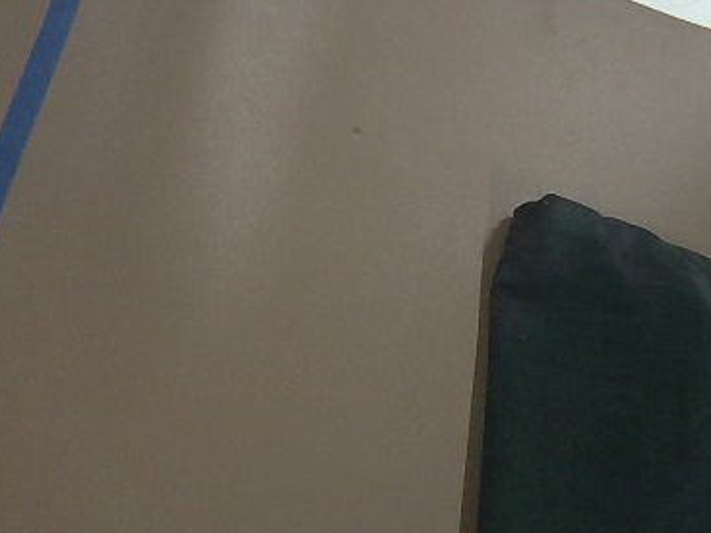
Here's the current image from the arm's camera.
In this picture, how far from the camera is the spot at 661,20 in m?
0.437 m
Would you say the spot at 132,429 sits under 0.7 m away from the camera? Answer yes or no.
yes
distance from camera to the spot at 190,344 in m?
0.329 m
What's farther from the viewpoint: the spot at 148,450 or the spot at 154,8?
the spot at 154,8
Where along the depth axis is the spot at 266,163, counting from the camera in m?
0.359 m
